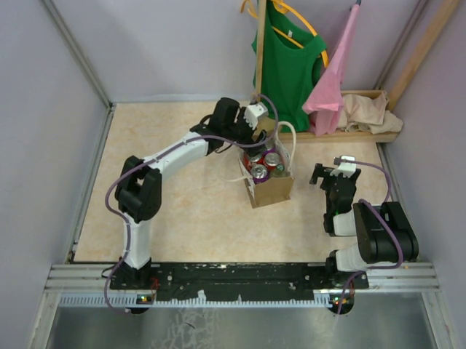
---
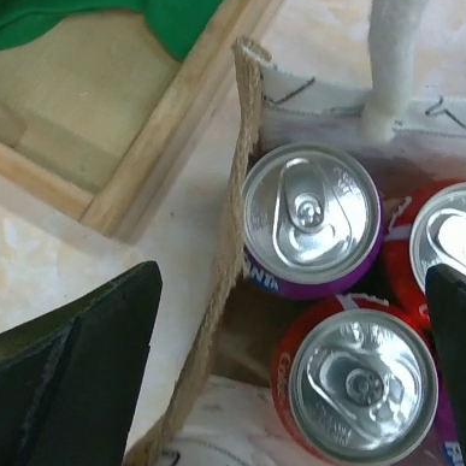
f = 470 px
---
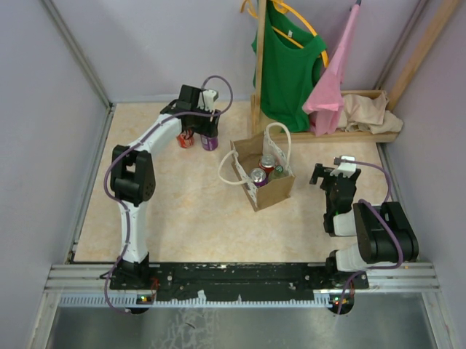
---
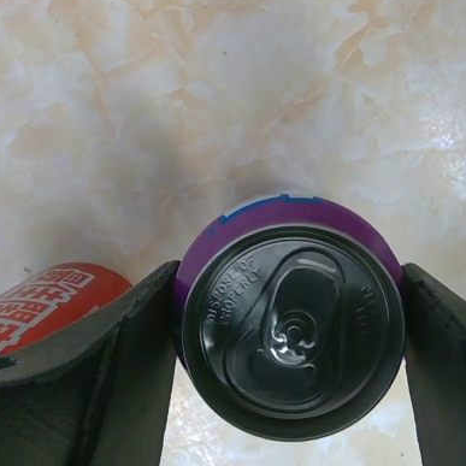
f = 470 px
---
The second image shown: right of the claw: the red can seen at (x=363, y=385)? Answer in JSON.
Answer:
{"result": true}
